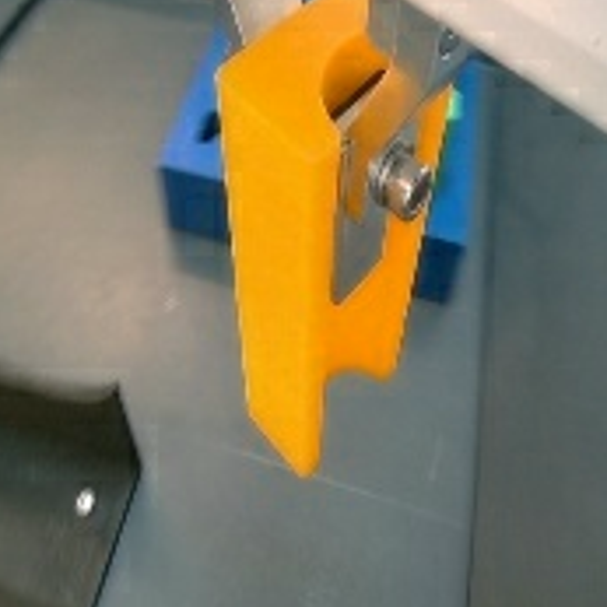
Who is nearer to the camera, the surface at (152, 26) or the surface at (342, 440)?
the surface at (342, 440)
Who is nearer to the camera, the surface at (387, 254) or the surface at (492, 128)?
the surface at (387, 254)
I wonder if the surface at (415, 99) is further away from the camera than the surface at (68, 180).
no
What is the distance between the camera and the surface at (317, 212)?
118 mm
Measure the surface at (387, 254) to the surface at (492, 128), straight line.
412 mm
